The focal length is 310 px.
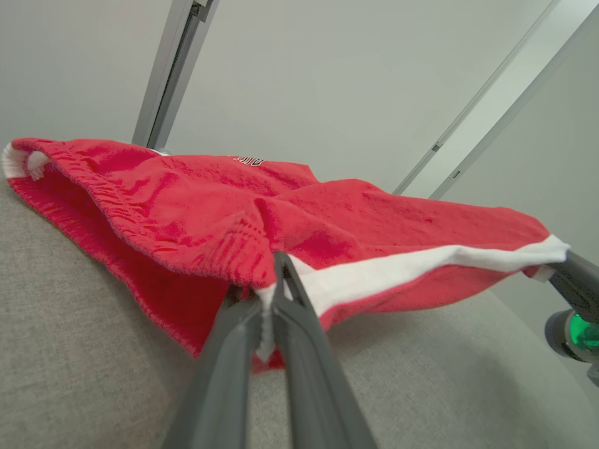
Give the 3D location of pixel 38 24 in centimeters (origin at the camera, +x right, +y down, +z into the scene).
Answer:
(-30.4, -23.5, 31.8)

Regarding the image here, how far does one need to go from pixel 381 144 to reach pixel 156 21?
751 mm

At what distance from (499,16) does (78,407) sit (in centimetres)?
117.7

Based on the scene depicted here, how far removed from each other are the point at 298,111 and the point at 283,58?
0.446 ft

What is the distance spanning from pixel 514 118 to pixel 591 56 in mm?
244

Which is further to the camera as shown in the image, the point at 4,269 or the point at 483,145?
the point at 483,145

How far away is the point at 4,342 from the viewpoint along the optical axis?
106 mm

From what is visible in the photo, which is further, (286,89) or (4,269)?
(286,89)

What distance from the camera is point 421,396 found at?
212 mm

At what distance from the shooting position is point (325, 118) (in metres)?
0.770

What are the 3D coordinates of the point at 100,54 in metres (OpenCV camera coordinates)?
(-0.268, -0.230, 0.383)

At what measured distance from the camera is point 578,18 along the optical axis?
88.9 centimetres

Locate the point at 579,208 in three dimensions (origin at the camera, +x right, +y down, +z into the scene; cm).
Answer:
(82.2, -4.7, 95.3)

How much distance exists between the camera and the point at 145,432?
0.113 m

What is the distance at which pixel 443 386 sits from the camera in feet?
0.769

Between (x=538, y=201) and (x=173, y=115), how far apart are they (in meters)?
1.094

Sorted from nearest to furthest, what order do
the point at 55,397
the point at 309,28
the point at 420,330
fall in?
the point at 55,397
the point at 420,330
the point at 309,28

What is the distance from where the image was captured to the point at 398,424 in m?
0.182

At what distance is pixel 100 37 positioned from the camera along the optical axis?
369 mm

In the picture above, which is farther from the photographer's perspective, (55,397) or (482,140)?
(482,140)

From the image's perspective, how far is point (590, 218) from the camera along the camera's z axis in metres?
0.936

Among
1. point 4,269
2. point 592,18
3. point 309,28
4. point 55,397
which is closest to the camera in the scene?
point 55,397

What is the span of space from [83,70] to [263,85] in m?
0.315
